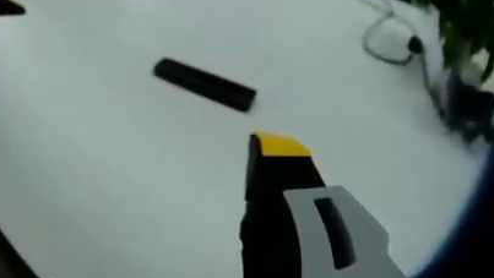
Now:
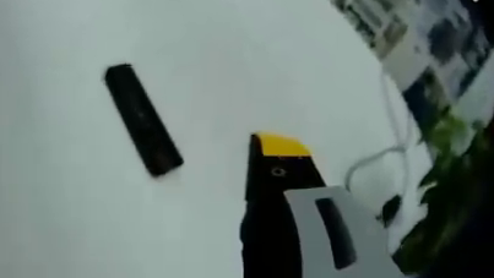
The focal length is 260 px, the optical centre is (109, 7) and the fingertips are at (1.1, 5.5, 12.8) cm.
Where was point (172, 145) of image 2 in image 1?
[238, 86]
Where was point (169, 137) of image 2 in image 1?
[232, 82]
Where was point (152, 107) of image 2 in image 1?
[203, 72]
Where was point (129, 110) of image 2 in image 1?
[186, 81]
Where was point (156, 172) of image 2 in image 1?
[242, 107]
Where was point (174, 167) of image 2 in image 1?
[252, 98]
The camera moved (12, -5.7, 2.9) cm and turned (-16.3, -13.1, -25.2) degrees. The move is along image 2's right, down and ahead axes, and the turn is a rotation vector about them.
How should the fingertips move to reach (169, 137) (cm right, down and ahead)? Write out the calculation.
Same point in image 1: (232, 82)
Lens distortion: large, but it has little effect on this depth
Without the rotation = (232, 82) rotated by (16.3, 13.1, 25.2) degrees = (268, 73)
Parallax in x = 268 - 169 = 99 px
Pixels from centre = 268 - 109 = 159 px
Depth = (focal length × move right - pixels from centre × move ahead) / parallax = (260 × 12 - 159 × 2.9) / 99 = (3120 - 461.1) / 99 = 2658.9 / 99 = 26.9 cm
Right of the camera ≈ 7.0 cm
Down from the camera ≈ 15.1 cm
Offset = (right, down, depth) - fingertips = (7.0, 15.1, 26.9) - (1.1, 5.5, 12.8) = (5.9, 9.6, 14.1) cm
Between the fingers? no
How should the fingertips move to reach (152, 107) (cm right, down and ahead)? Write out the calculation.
Same point in image 1: (203, 72)
Lens distortion: small
Without the rotation = (203, 72) rotated by (16.3, 13.1, 25.2) degrees = (244, 50)
Parallax in x = 244 - 152 = 92 px
Pixels from centre = 244 - 109 = 135 px
Depth = (focal length × move right - pixels from centre × move ahead) / parallax = (260 × 12 - 135 × 2.9) / 92 = (3120 - 391.5) / 92 = 2728.5 / 92 = 29.7 cm
Right of the camera ≈ 5.3 cm
Down from the camera ≈ 12.1 cm
Offset = (right, down, depth) - fingertips = (5.3, 12.1, 29.7) - (1.1, 5.5, 12.8) = (4.2, 6.6, 16.9) cm
Between the fingers? no
